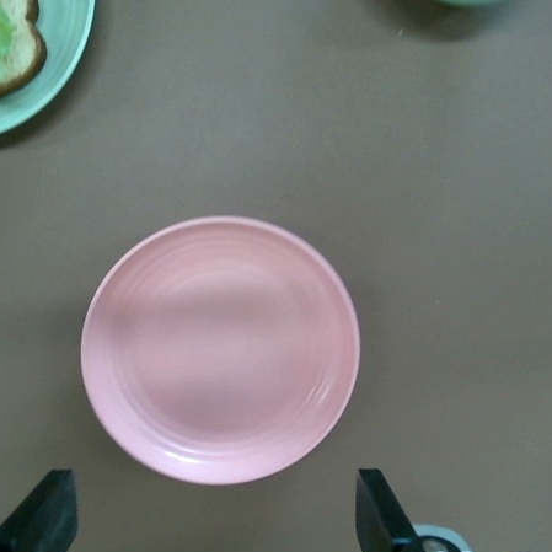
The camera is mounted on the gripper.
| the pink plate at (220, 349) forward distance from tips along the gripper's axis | 20.1 cm |
